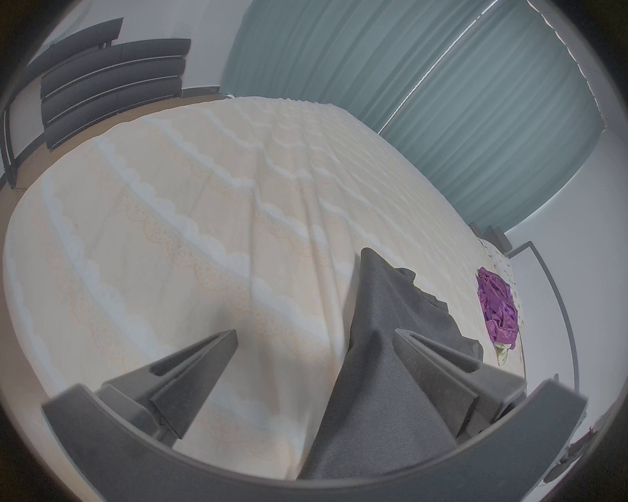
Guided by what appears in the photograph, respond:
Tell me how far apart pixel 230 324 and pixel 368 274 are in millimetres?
125

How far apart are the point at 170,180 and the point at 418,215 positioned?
1.586ft

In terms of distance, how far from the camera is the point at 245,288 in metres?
0.112

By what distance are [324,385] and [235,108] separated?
0.409 metres

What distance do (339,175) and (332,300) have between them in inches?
8.71

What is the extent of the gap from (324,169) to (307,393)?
0.940 feet

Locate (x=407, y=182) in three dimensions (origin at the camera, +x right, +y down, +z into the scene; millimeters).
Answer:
(339, -248, 536)

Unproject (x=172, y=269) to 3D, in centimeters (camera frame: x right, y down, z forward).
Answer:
(-9.3, 1.2, 9.2)

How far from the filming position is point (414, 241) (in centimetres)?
29.3

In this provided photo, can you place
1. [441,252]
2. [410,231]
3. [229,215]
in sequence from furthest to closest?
[441,252] → [410,231] → [229,215]

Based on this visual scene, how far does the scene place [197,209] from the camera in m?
0.123

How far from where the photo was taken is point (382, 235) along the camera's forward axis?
24.1 centimetres

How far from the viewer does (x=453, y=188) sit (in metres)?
1.220

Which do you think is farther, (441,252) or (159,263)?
(441,252)

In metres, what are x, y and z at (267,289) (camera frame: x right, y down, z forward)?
(-0.034, 0.028, 0.121)

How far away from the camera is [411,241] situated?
11.25 inches

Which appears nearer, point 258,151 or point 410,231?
point 258,151

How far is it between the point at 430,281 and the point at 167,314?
1.092ft

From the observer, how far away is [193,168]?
140 mm

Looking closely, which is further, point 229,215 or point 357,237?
point 357,237

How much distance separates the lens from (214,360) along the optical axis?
0.065 m

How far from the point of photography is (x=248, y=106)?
0.266 metres

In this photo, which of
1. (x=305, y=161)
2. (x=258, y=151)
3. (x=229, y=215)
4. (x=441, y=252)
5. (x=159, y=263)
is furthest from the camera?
(x=441, y=252)
